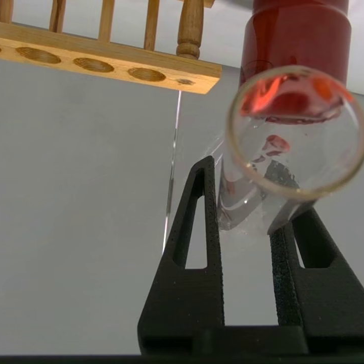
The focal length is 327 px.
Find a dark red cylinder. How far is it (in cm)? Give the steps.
Pixel: (298, 36)
Edges: (244, 41), (349, 42)
Apparent size = sqrt((349 - 244)^2 + (42 - 41)^2) = 105 px
Actual size: about 7.3 cm
Depth = focal length * actual size / apparent size = 327 * 7.3 / 105 = 22.7 cm
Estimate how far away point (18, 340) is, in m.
0.380
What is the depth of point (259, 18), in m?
0.228
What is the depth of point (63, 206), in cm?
38.2
